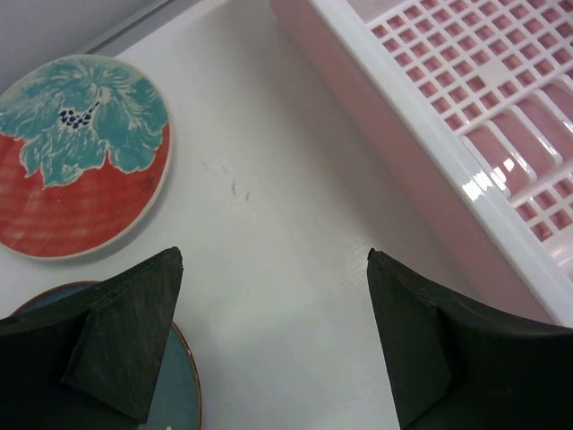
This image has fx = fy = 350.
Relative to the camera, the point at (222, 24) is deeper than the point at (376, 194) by 6 cm.
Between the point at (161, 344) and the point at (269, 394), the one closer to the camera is the point at (161, 344).
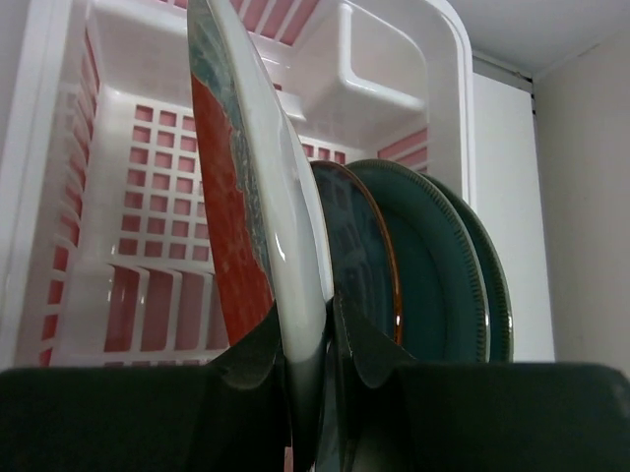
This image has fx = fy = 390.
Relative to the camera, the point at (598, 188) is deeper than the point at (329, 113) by 23 cm.
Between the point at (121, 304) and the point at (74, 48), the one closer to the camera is the point at (74, 48).
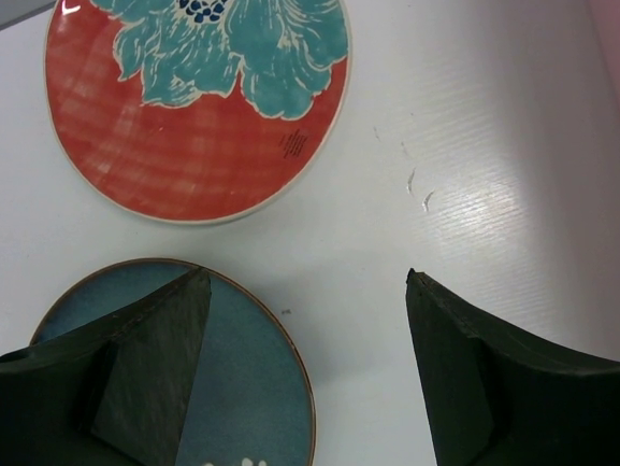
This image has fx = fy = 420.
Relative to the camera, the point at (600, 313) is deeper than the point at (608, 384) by 22 cm.
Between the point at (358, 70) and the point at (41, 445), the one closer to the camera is the point at (41, 445).
